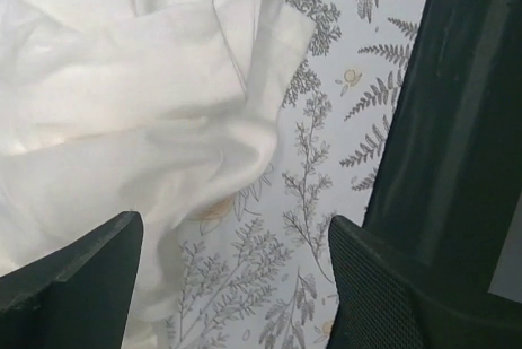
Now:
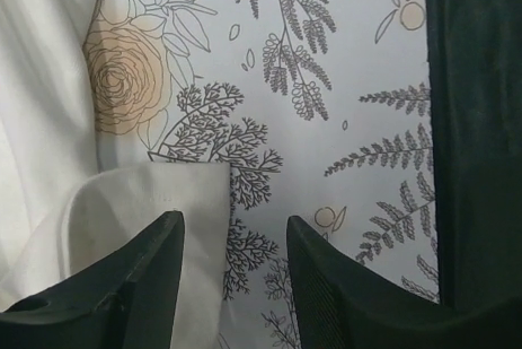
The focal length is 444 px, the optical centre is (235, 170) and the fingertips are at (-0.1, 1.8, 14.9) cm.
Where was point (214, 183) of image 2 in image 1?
[306, 31]
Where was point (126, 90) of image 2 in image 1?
out of view
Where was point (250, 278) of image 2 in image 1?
[299, 98]
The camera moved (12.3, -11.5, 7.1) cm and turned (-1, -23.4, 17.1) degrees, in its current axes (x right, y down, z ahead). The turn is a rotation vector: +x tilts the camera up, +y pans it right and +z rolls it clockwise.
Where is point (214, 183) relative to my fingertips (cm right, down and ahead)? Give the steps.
Match in image 1: (306, 31)
Lens distortion: small
Corrected for the turn = (306, 31) rotated by (1, 23.4, -17.1) degrees = (459, -45)
Shift in x = 459 - 214 = 245 px
Pixels from centre = 459 - 235 = 224 px
Depth = (focal length * move right - pixels from centre * move ahead) / shift = (444 * 12.3 - 224 * 7.1) / 245 = (5461.2 - 1590.4) / 245 = 3870.8 / 245 = 15.8 cm
Right of the camera = (x - centre x) * depth / focal length = (214 - 235) * 15.8 / 444 = -0.7 cm
Down from the camera = (y - centre y) * depth / focal length = (183 - 170) * 15.8 / 444 = 0.5 cm
From the fingertips = (right, down, depth) - fingertips = (-0.7, 0.5, 15.8) - (-0.1, 1.8, 14.9) = (-0.6, -1.3, 0.9) cm
Is that point where the fingertips would close? no
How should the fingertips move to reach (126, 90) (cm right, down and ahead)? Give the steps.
Match in image 1: out of view, so can't triangulate
Estimated depth ~ 15.7 cm
Right of the camera = (x - centre x) * depth / focal length = (126 - 235) * 15.7 / 444 = -3.9 cm
Down from the camera = (y - centre y) * depth / focal length = (90 - 170) * 15.7 / 444 = -2.8 cm
From the fingertips = (right, down, depth) - fingertips = (-3.9, -2.8, 15.7) - (-0.1, 1.8, 14.9) = (-3.8, -4.6, 0.8) cm
Is that point where the fingertips would close? no
